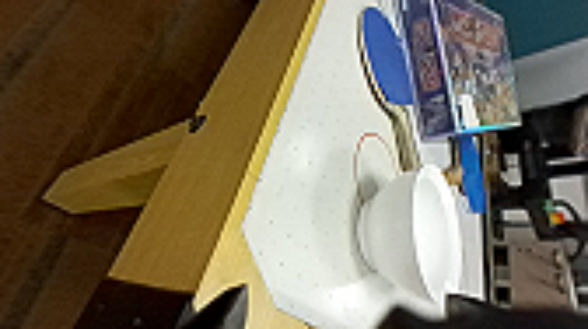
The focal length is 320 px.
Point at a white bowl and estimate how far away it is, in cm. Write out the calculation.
Position in the image: (407, 232)
Edges: (398, 178), (422, 295)
Size in the image = √((422 − 398)² + (295 − 178)²) = 119 px
True size ≈ 11.6 cm
Distance = focal length × true size ÷ size in the image = 320 × 11.6 ÷ 119 = 31.2 cm
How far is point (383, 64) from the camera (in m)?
0.495
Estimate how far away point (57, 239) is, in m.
0.787
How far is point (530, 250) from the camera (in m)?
1.959
